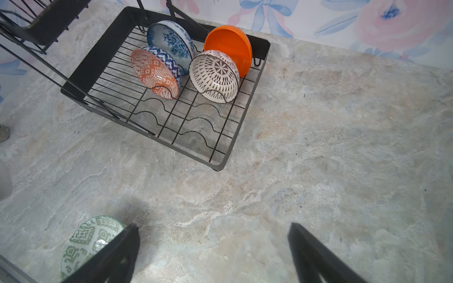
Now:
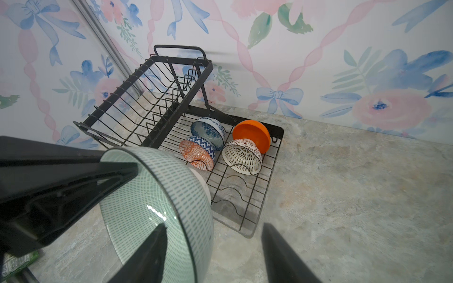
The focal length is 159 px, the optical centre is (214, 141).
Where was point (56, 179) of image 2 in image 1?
moved
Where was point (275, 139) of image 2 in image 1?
[258, 61]
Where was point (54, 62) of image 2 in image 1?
out of view
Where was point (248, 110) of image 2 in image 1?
hidden
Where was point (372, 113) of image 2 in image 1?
[377, 25]
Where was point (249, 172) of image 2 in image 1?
[224, 100]
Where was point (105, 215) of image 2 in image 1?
moved
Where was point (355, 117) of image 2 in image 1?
[355, 34]
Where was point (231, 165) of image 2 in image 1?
[202, 92]
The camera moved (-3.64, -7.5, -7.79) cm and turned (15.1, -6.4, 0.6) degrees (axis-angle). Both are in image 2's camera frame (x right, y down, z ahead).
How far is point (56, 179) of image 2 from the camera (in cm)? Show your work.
Match in image 1: it moved, so can't triangulate
Depth by eye: about 9.7 cm
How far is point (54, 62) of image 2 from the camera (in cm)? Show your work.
Match in image 1: out of view, so can't triangulate
Depth by eye: about 55.4 cm
